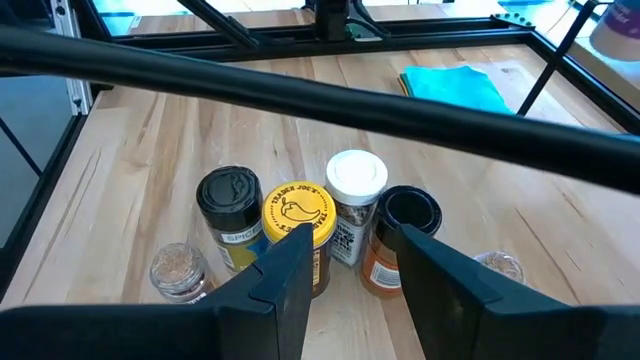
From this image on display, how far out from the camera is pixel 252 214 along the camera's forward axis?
0.23 metres

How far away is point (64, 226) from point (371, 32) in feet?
1.69

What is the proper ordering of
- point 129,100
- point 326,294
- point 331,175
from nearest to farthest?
point 331,175 < point 326,294 < point 129,100

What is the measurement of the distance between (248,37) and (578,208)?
500mm

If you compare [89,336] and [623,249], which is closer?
[89,336]

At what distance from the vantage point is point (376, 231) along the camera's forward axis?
8.98 inches

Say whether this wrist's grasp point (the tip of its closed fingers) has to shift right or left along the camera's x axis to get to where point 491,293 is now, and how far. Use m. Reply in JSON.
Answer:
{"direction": "right", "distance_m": 0.021}

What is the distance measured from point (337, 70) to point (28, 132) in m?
0.43

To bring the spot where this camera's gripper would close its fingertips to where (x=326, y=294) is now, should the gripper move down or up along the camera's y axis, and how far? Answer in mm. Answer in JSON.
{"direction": "down", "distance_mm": 81}

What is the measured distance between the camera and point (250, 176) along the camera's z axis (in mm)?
230

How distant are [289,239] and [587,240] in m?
0.37

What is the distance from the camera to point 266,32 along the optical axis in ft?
1.82

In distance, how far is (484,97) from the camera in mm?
454

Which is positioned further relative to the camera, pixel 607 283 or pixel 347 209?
pixel 607 283

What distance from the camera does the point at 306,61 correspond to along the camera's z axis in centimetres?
53.3

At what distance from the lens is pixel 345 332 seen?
0.27m

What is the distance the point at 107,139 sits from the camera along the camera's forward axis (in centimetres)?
40.3

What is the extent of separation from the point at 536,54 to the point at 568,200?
1.137 ft

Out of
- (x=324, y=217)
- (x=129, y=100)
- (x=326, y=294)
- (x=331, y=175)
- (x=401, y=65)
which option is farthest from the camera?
(x=401, y=65)

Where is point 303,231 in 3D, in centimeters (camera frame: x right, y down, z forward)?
(-0.7, 1.5, 9.8)

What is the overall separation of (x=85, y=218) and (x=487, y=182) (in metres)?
0.44

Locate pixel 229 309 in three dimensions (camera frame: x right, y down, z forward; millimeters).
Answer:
(-11, 15, 38)

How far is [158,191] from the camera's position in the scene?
1.158 feet

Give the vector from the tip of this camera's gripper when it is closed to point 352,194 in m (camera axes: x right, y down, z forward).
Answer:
(0.008, -0.010, 0.114)

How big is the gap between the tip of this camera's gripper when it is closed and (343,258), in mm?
189

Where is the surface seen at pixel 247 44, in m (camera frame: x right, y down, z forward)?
(-0.124, -0.217, 0.510)

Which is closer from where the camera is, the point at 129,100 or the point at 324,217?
the point at 324,217
